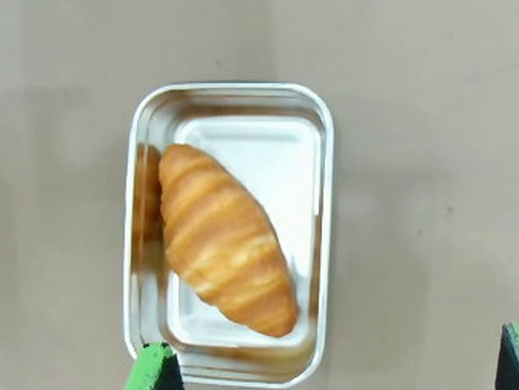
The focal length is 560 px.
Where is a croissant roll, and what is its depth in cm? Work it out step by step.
Location: (222, 244)
Endpoints: (160, 181), (297, 317)
Size in the image = sqrt((297 - 160)**2 + (317 - 181)**2) = 193 px
Real size ~ 12.9 cm
Distance from the camera = focal length * real size / size in the image = 560 * 12.9 / 193 = 37.4 cm
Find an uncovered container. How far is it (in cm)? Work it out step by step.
Location: (265, 130)
Endpoints: (223, 382), (231, 83)
Size in the image = sqrt((231 - 223)**2 + (382 - 83)**2) = 299 px
Real size ~ 19.9 cm
Distance from the camera = focal length * real size / size in the image = 560 * 19.9 / 299 = 37.3 cm
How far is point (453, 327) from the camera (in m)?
0.383
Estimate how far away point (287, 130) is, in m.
0.384
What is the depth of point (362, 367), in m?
0.386
